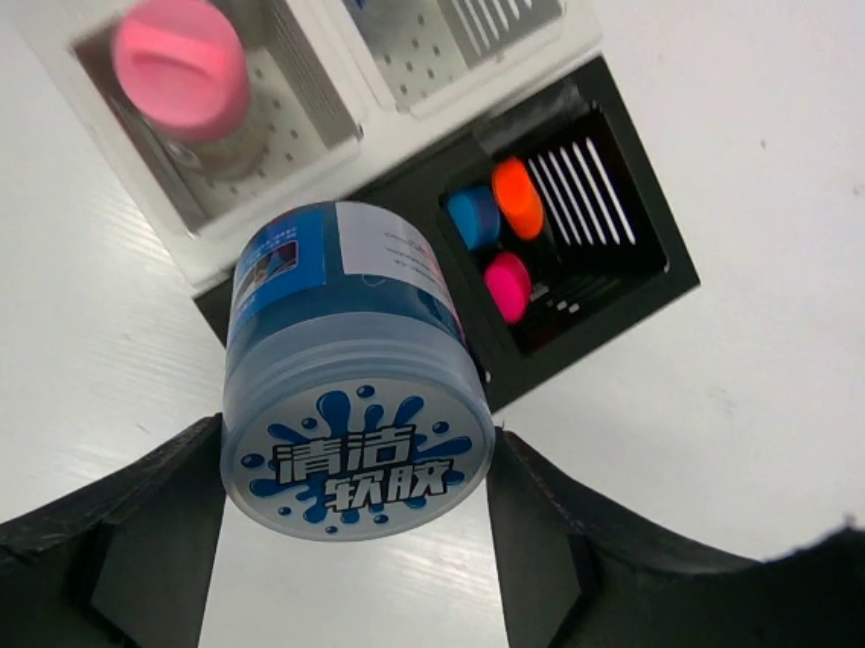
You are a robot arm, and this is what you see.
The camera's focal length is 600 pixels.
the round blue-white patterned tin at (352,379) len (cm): 8.6
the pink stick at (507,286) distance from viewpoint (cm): 25.6
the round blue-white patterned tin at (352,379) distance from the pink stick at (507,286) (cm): 15.7
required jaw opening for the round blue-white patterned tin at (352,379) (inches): 2.2
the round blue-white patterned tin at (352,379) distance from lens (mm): 116
